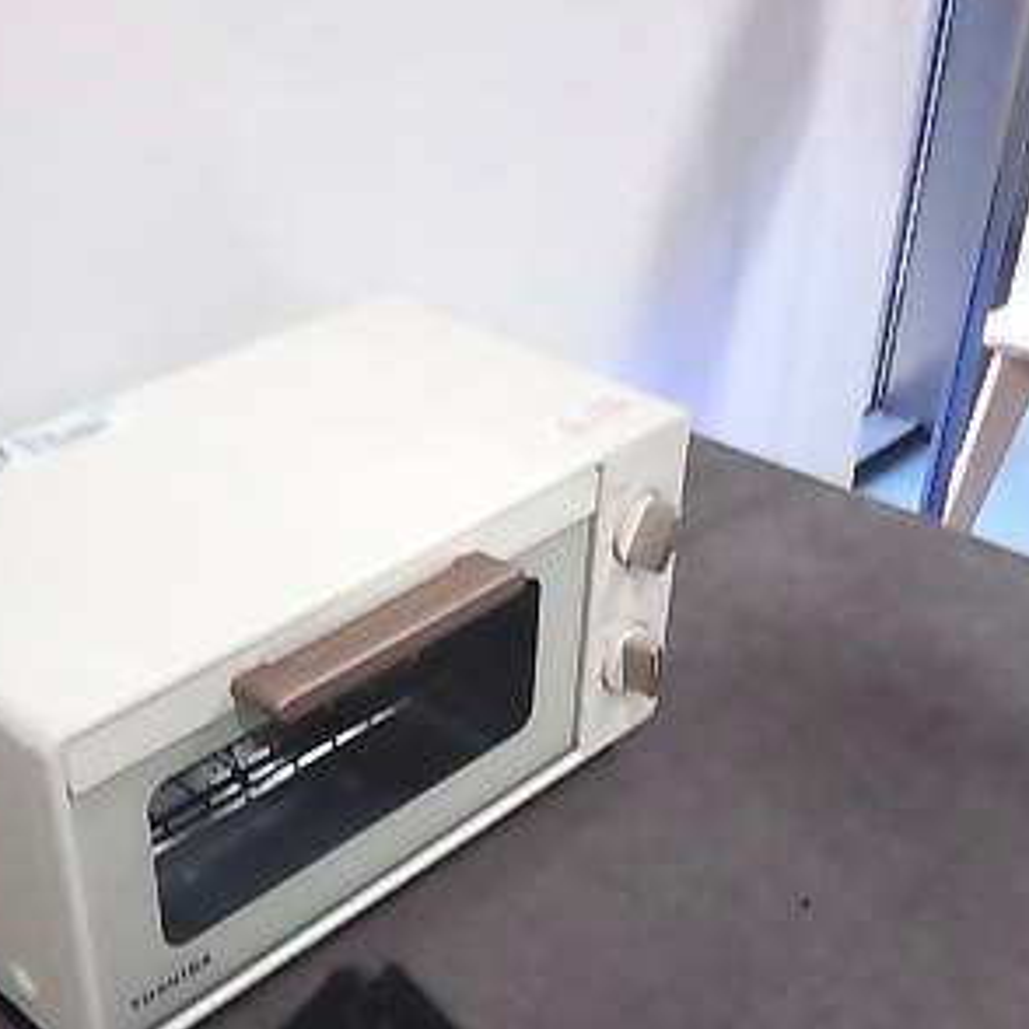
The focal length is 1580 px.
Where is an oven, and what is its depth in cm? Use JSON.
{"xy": [236, 645], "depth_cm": 58.1}
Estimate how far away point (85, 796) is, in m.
0.562
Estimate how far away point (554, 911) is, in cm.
74.5
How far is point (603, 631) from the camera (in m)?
0.762
